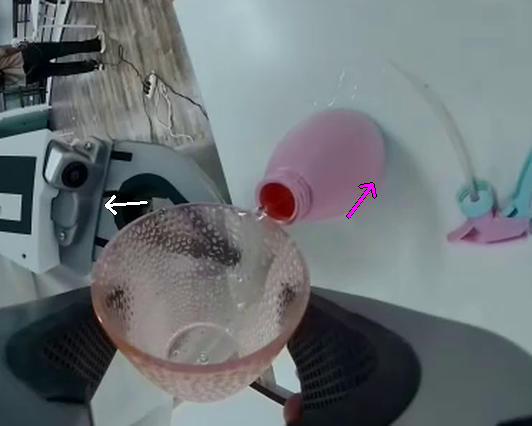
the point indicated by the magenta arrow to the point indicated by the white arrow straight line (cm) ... 17.9
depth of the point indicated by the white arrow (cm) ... 10.2
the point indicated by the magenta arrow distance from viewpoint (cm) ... 16.0
